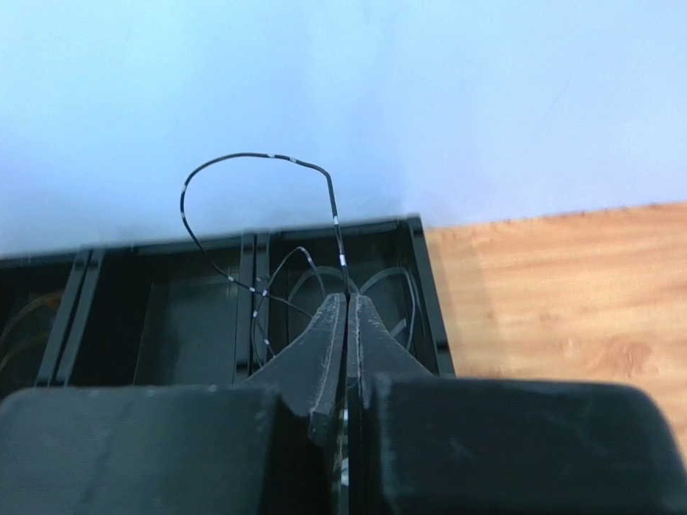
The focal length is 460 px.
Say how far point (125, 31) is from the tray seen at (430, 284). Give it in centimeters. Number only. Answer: 23.3
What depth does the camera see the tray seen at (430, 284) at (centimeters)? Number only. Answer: 30.5
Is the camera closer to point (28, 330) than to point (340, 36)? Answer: no
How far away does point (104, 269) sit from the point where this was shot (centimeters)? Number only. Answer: 33.4
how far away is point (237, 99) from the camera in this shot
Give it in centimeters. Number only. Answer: 29.5
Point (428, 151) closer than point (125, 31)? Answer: no
